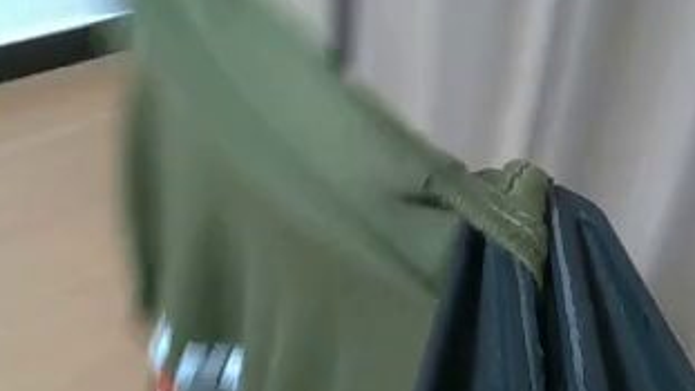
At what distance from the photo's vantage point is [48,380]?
3.859ft

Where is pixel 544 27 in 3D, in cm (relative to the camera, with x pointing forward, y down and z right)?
(85.2, -20.0, 23.5)

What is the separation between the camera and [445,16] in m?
0.890

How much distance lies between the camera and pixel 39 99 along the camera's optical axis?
69.15 inches

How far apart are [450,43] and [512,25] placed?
3.32 inches

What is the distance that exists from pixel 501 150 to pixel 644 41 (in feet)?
0.935

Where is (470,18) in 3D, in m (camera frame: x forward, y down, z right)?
(0.880, -0.212, 0.150)

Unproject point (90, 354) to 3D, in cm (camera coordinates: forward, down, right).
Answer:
(120.9, 25.0, -39.2)

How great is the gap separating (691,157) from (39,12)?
1695 millimetres

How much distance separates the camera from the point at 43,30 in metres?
1.999

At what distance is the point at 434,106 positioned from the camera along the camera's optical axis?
0.992 meters

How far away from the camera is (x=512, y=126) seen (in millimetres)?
951

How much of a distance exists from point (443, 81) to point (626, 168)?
0.866 ft

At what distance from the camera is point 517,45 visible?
87.9 centimetres

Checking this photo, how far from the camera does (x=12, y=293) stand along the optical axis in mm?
1319

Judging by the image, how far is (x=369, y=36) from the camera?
1.078 meters
